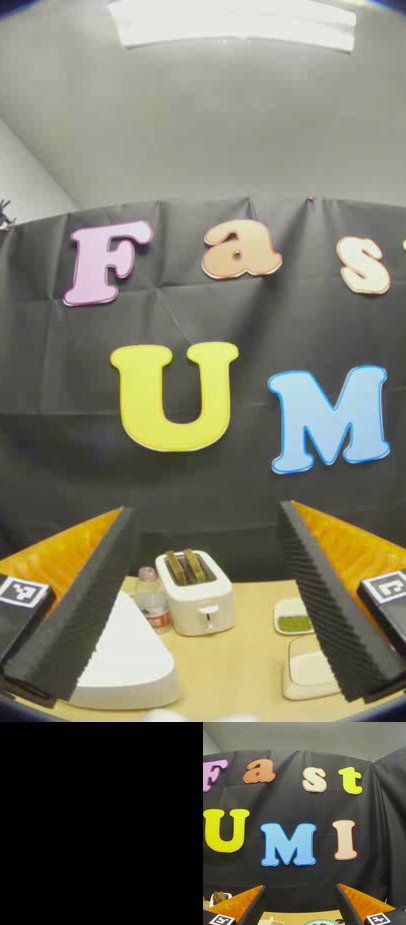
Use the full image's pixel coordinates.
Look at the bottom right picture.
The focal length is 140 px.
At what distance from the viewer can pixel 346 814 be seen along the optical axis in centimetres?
96.1

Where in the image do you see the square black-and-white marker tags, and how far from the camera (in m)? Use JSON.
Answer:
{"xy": [221, 920], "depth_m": 0.051}

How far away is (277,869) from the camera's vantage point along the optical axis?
0.790m

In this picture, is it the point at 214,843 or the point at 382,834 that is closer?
the point at 214,843

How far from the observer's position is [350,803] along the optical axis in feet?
3.257

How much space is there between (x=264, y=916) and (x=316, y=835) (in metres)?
0.670

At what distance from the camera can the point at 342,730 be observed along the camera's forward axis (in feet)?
5.235

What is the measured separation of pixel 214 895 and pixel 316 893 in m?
0.633

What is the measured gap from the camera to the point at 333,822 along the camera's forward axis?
36.32 inches

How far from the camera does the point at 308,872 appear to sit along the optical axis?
82.3 centimetres

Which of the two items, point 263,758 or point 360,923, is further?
point 263,758

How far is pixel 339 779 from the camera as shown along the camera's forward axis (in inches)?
40.53

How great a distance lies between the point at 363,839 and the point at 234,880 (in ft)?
3.129

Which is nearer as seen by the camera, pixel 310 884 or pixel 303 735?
pixel 310 884

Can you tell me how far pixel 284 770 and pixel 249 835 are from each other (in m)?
0.584

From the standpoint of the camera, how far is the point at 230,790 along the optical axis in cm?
80.0

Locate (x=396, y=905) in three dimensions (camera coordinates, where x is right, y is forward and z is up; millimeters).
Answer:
(627, 589, -602)

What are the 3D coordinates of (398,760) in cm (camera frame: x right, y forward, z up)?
(80.4, 82.9, 62.6)
